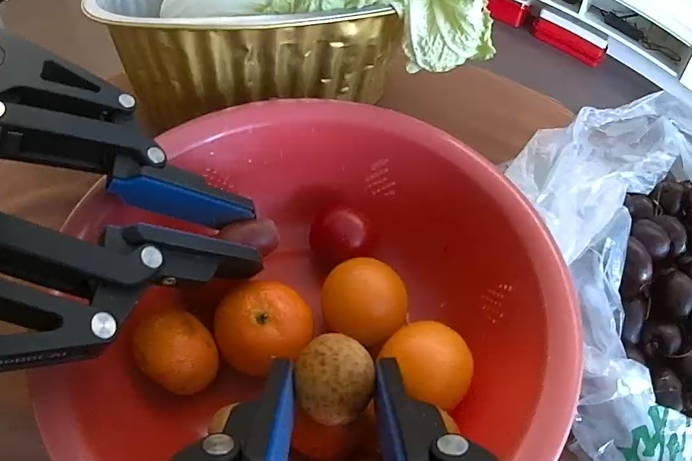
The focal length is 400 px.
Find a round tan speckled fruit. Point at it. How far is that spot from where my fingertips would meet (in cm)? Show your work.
Where the fingertips would meet: pixel (335, 379), depth ≈ 12.9 cm
Round tan speckled fruit: pixel (333, 365), depth ≈ 10.9 cm
Forward = object depth - fingertip depth = 10.9 - 12.9 = -2.0 cm
Right of the fingertips ≈ -0.1 cm
Down from the fingertips ≈ -1.0 cm
Total distance = √(forward² + right² + down²) = √((-2.0)² + (-0.1)² + (-1.0)²) = 2.2 cm
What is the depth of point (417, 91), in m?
0.289
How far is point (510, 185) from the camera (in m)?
0.151
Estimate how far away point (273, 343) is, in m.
0.143
